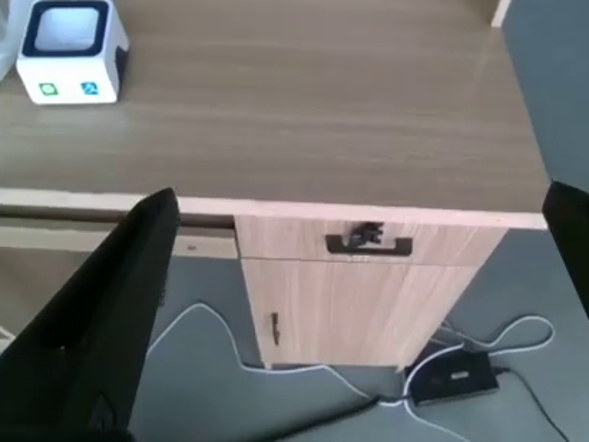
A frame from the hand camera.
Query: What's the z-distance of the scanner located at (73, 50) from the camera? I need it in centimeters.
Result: 49.6cm.
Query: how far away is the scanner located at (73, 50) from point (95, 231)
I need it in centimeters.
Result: 19.1cm.
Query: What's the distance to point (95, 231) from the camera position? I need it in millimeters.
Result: 532mm.
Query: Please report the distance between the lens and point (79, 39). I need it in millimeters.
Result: 517mm.
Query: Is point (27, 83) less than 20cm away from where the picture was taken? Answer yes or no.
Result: No.
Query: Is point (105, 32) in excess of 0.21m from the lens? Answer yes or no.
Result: Yes.
